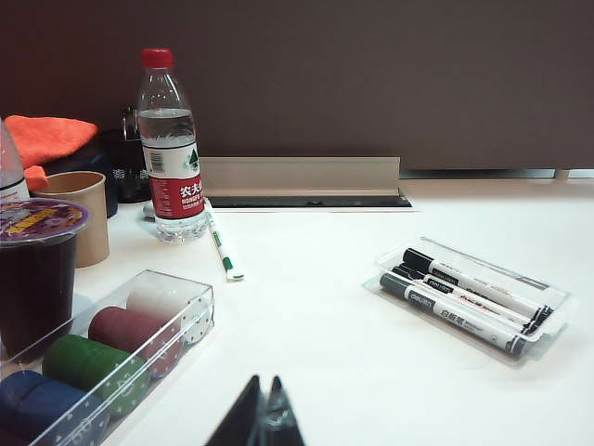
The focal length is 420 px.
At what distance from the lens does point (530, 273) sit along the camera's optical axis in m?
0.47

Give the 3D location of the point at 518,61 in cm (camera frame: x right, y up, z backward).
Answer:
(33.9, 25.8, -67.3)

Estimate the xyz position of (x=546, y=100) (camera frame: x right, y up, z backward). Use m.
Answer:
(0.400, 0.204, -0.702)

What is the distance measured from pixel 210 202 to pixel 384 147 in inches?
12.25

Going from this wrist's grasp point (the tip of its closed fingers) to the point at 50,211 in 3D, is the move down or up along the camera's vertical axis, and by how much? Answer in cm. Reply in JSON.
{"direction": "up", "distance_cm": 4.8}

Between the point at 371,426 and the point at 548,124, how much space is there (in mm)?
647

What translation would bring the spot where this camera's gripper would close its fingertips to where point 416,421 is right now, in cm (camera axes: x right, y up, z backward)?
(8.6, -9.8, -19.6)

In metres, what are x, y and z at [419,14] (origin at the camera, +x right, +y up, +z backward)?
(0.173, 0.316, -0.638)

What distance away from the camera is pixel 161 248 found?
52.3 centimetres

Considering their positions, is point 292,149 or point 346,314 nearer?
point 346,314

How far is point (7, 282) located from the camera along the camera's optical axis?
0.31 meters

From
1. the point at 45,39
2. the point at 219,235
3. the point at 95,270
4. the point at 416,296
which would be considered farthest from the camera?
the point at 45,39

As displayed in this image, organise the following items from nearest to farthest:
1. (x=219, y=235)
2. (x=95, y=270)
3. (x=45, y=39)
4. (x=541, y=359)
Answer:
(x=541, y=359) → (x=95, y=270) → (x=219, y=235) → (x=45, y=39)

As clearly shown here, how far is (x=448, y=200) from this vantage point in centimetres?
67.6

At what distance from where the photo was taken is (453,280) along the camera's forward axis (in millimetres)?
417

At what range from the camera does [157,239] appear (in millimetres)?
548

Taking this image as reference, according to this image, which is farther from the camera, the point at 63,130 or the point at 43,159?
the point at 63,130

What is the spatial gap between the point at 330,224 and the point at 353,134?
20.5cm

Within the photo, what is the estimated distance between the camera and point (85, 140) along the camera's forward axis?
60.3cm

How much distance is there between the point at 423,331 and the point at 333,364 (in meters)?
0.09

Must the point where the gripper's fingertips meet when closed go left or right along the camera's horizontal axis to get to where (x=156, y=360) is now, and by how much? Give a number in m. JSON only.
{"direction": "left", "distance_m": 0.100}

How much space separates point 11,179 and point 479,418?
42.0 cm

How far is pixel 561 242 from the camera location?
0.54 meters

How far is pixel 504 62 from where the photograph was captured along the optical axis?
0.67m

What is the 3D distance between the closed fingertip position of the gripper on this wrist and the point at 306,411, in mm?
224

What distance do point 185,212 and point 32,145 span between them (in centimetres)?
21.2

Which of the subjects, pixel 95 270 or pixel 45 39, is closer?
pixel 95 270
